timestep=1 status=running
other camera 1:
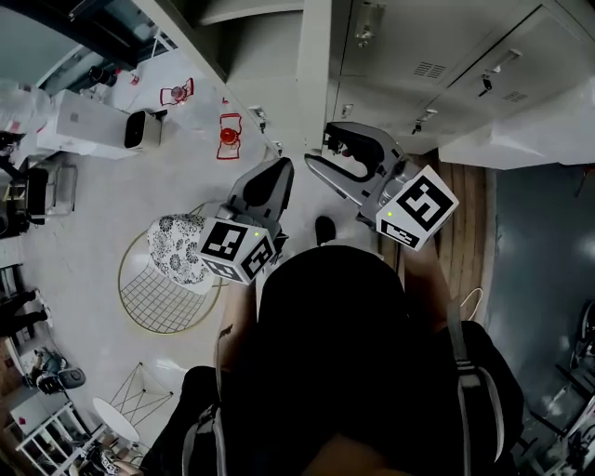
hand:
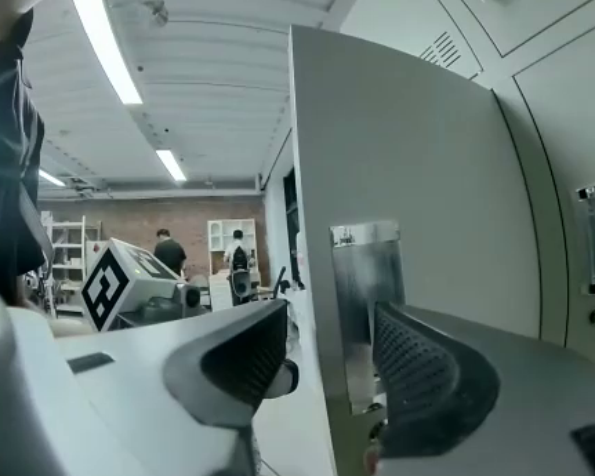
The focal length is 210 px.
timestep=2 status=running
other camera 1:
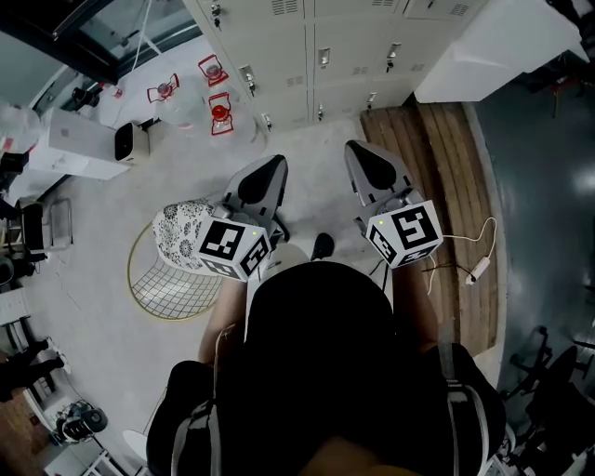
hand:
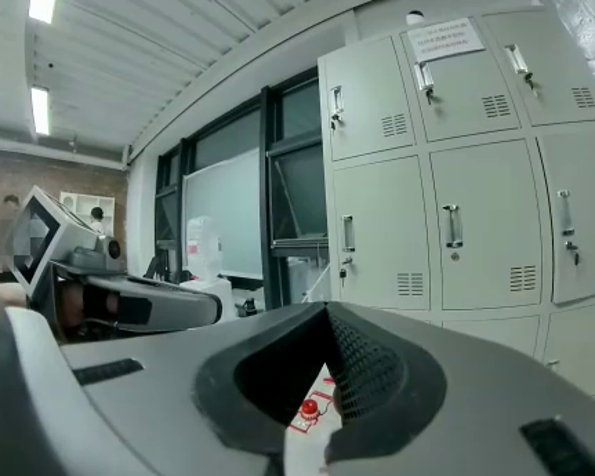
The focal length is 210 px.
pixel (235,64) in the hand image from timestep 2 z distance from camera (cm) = 153
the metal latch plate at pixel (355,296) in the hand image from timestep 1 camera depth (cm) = 10
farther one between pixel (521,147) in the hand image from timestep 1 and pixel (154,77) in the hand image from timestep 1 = pixel (154,77) in the hand image from timestep 1
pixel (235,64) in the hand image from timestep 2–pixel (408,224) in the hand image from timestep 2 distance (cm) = 208
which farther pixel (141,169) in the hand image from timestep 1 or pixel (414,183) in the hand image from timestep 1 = pixel (141,169) in the hand image from timestep 1
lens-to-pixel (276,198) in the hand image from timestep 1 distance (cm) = 410
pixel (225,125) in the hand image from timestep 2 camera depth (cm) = 234
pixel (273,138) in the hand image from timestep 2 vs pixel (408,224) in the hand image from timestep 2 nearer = pixel (408,224) in the hand image from timestep 2
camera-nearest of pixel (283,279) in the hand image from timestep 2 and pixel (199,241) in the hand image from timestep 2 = pixel (199,241) in the hand image from timestep 2
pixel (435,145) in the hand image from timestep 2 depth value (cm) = 44
